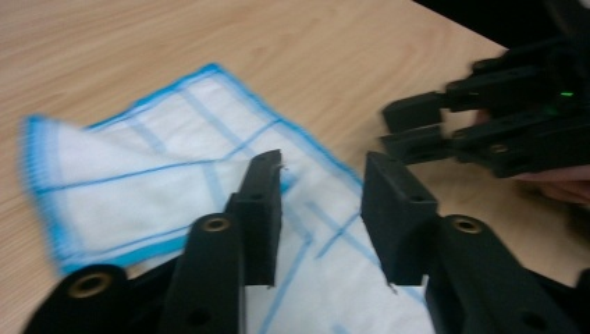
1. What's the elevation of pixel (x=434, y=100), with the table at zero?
55 millimetres.
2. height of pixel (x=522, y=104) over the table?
70 millimetres.
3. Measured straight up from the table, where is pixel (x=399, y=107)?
42 millimetres.
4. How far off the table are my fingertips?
87 millimetres.
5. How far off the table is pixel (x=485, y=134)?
72 millimetres.
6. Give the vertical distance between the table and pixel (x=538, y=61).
89 millimetres.
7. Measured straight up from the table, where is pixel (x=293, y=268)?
0 millimetres.
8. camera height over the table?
183 millimetres.
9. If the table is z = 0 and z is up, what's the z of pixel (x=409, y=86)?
0 millimetres.
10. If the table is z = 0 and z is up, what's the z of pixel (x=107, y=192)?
29 millimetres.
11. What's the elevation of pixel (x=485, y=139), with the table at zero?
71 millimetres.
